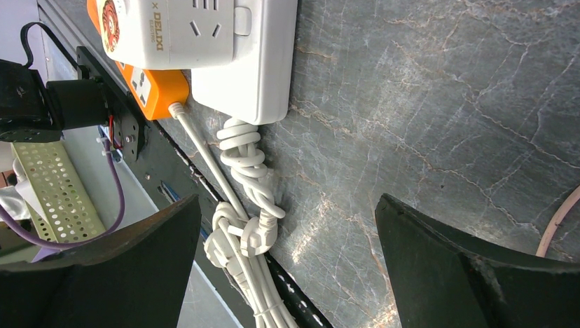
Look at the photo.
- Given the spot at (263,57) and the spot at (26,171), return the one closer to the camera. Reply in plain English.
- The spot at (263,57) is in front.
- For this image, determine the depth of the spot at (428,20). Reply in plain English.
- I'd say 14.1 centimeters.
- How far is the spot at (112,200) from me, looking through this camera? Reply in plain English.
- Maybe 54.5 centimeters.
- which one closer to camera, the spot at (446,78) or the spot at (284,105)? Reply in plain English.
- It looks like the spot at (446,78) is nearer.
